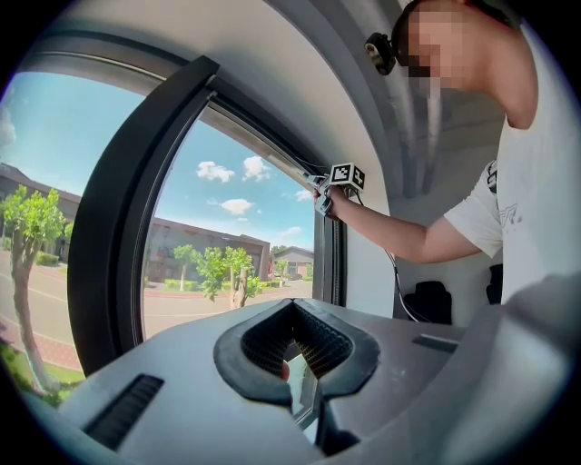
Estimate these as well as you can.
more remote of the spot at pixel <293, 308> and the spot at pixel <388, 237>:
spot at pixel <388, 237>
the spot at pixel <240, 312> camera depth (centimeters):
8
range to the spot at pixel <359, 248> (centimeters):
72
